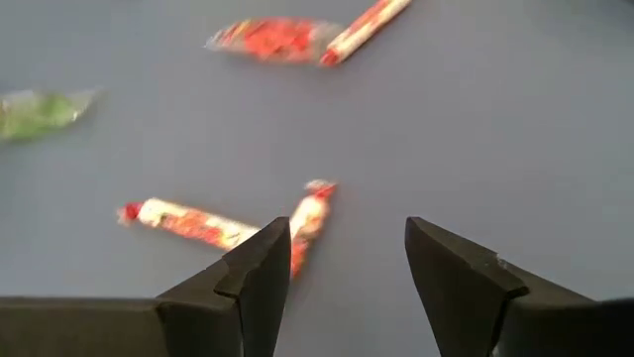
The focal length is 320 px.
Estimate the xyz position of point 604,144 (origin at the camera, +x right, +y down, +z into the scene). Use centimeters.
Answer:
(12.9, -1.7, 14.3)

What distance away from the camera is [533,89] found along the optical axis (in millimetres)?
160

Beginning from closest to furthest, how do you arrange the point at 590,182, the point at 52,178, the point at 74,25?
the point at 590,182 < the point at 52,178 < the point at 74,25

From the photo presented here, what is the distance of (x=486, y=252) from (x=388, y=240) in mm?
63

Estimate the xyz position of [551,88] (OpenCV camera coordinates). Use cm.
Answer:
(11.6, -4.7, 15.9)

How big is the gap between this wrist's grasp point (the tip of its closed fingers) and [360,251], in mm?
32

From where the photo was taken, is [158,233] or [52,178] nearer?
[158,233]

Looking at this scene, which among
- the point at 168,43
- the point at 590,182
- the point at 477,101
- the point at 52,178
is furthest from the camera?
the point at 168,43

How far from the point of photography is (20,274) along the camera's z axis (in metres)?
0.159

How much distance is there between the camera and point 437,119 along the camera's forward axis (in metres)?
0.161

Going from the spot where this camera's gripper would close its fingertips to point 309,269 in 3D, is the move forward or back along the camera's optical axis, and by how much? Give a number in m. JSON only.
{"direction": "forward", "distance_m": 0.029}

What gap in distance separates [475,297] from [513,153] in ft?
0.348

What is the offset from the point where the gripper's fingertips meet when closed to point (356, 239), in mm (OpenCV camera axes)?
(6, 6, 32)

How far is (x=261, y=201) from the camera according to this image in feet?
0.512

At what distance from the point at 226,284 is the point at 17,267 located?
0.553 feet

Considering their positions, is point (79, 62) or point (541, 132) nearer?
point (541, 132)

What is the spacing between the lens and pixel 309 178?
0.517 feet

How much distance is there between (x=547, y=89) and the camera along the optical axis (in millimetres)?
159

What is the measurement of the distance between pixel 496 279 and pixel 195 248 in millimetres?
128

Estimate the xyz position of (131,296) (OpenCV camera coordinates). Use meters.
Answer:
(-0.086, 0.052, 0.146)

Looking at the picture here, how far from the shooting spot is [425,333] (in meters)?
0.121

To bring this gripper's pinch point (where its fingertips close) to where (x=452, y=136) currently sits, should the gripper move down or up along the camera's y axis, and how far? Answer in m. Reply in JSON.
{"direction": "up", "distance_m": 0.041}

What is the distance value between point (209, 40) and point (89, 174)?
0.111 metres

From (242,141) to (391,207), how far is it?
0.086 m

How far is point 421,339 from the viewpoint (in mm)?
121

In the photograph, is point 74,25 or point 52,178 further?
point 74,25

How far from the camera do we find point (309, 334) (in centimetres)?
12.8
